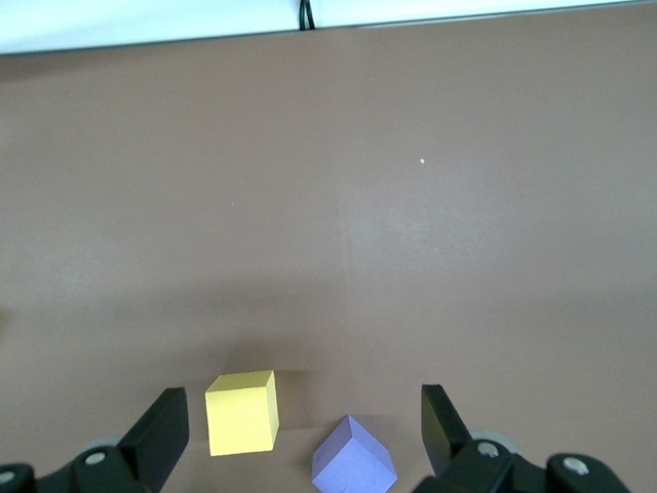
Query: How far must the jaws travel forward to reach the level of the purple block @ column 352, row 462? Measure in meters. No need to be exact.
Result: 0.20 meters more.
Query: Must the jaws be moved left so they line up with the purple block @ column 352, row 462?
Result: No
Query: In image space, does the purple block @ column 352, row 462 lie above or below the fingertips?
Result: The purple block @ column 352, row 462 appears below the fingertips in the picture.
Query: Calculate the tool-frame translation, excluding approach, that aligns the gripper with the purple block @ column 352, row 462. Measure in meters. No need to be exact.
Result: It's 0.03 meters right and 0.17 meters down.
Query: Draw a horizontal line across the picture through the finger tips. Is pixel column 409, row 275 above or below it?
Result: Pixel column 409, row 275 appears above the finger tips in the picture.
